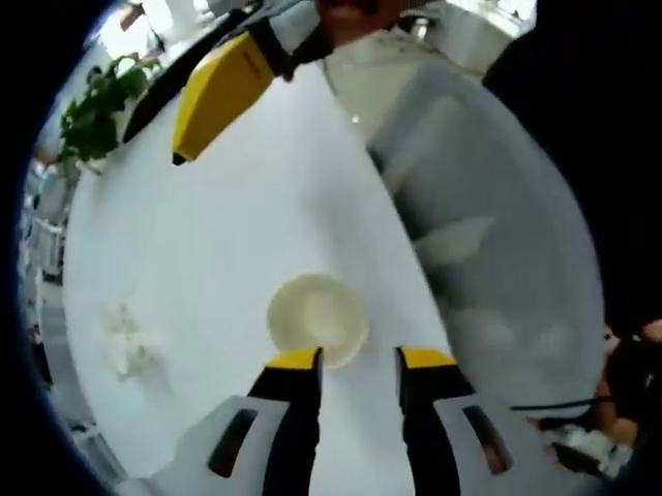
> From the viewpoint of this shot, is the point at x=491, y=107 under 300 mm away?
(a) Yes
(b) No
(a) Yes
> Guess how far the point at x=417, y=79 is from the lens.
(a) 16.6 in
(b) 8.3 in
(b) 8.3 in
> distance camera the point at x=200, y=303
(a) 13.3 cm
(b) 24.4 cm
(b) 24.4 cm
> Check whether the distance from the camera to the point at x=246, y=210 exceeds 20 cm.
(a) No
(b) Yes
(b) Yes
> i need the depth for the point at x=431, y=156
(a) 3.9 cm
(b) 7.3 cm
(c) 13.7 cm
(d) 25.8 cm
(d) 25.8 cm
